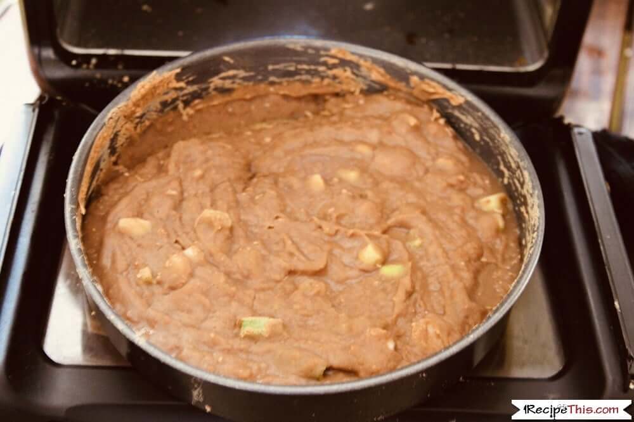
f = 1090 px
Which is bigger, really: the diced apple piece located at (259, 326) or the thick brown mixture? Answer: the thick brown mixture
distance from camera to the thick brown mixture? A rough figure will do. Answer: 53 cm
